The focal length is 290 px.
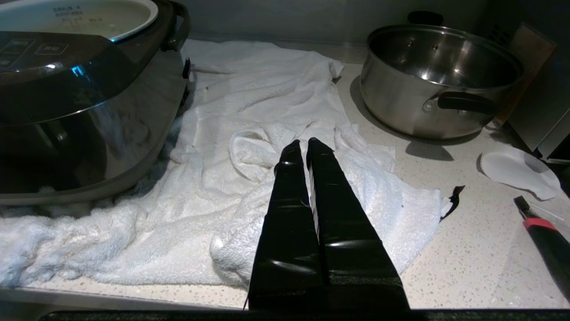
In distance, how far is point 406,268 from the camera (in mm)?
329

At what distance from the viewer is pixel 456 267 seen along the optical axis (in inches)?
13.20

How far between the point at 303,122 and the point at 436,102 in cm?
20.9

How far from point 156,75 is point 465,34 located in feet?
1.887

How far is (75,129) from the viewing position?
0.875 ft

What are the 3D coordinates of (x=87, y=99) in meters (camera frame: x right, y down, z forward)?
(-0.181, -0.058, 0.261)

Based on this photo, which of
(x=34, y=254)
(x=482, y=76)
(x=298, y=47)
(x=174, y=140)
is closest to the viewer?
(x=34, y=254)

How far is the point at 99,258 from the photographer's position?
307 mm

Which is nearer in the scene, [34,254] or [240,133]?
[34,254]

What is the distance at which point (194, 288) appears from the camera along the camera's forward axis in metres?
0.301

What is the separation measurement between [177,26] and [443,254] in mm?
478

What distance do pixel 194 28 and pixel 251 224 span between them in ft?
2.015

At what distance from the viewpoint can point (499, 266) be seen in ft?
1.117

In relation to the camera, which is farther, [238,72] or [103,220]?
[238,72]

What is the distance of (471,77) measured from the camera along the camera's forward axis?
558 millimetres

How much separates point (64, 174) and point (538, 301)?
52.2 centimetres

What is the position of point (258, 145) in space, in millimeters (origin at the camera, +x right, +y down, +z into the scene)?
(-41, -26, 434)

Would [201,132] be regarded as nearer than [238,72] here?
Yes

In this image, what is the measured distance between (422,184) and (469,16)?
463mm

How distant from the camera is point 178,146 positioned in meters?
0.440

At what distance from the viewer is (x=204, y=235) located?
32.9 cm

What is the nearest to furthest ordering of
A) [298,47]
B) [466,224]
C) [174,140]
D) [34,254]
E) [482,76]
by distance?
1. [34,254]
2. [466,224]
3. [174,140]
4. [482,76]
5. [298,47]

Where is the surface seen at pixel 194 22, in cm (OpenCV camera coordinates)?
(-22.4, -34.0, 69.8)
